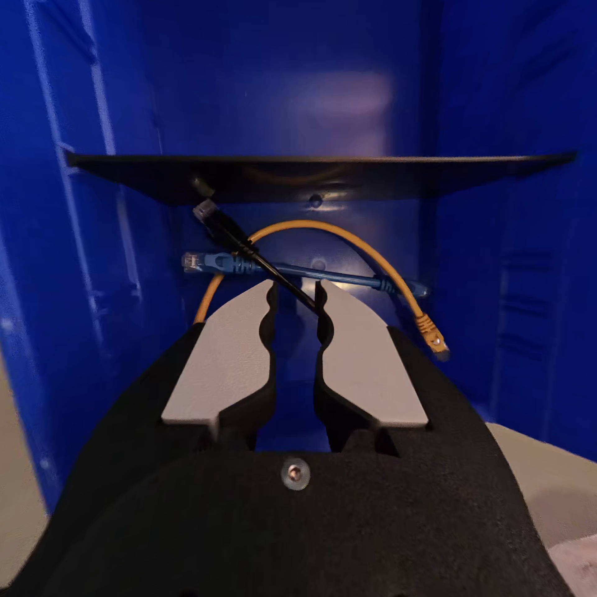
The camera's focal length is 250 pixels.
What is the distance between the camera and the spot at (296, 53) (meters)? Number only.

0.152

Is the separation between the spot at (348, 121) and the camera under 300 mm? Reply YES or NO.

YES

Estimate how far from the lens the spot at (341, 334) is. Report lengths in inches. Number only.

3.6

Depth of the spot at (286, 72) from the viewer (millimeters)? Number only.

152

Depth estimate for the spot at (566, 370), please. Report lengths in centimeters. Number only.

12.2

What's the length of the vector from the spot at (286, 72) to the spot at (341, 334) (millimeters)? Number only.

164

